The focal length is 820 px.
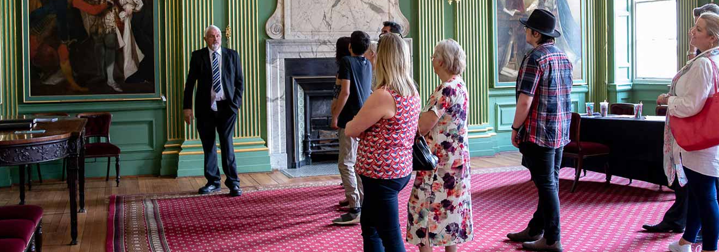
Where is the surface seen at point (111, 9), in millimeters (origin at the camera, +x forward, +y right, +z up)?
(8350, -2478, 1164)

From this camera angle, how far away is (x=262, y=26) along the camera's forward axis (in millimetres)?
8972

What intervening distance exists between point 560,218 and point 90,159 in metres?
4.99

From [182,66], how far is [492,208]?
3856mm

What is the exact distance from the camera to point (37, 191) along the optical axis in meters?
7.57

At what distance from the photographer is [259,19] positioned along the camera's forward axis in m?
8.94

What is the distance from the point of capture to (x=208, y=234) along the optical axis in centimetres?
553

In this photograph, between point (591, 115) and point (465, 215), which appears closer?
point (465, 215)

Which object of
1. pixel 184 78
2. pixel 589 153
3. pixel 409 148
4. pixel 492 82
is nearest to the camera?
pixel 409 148

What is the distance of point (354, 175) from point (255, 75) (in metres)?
3.24

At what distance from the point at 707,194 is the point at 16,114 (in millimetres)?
6502

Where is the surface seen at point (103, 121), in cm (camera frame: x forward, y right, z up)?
(800, -245, 4)

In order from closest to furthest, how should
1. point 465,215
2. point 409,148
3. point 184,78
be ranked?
point 409,148 < point 465,215 < point 184,78

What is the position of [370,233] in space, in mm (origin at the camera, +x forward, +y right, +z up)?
(3570, 50, -466)

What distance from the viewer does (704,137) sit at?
4.07 m

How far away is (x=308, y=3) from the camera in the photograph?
9105 mm

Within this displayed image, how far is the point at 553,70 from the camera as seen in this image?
14.9ft

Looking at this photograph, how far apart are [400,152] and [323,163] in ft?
19.4

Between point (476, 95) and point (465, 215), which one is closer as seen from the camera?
point (465, 215)

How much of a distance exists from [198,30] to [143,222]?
122 inches

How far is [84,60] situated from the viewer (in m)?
8.34

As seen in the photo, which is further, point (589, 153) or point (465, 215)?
point (589, 153)

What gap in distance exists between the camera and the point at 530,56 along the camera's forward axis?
4.59m
